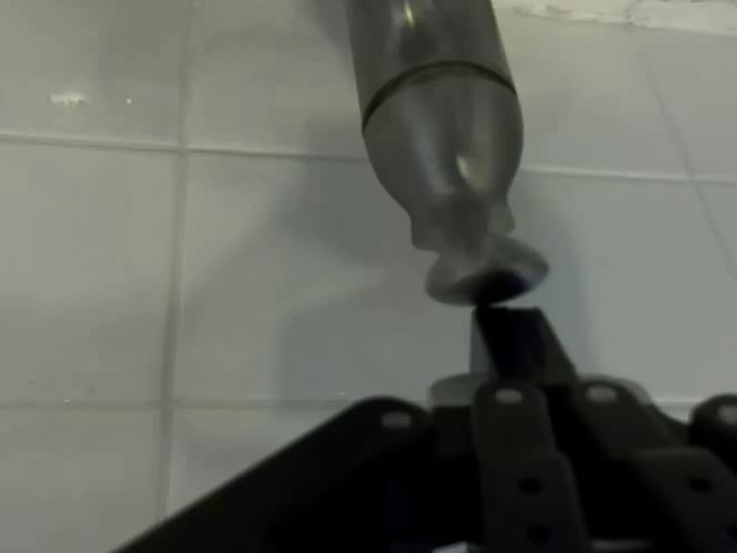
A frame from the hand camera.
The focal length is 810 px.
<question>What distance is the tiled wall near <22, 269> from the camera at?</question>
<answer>That's 27.2 cm.</answer>
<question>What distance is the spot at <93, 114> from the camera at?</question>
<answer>That's 31.8 cm.</answer>
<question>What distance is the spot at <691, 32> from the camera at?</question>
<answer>That's 43.3 cm.</answer>
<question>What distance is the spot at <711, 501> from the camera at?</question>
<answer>That's 9.5 cm.</answer>
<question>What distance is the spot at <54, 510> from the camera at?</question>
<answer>That's 22.9 cm.</answer>
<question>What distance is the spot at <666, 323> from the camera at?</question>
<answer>That's 31.2 cm.</answer>
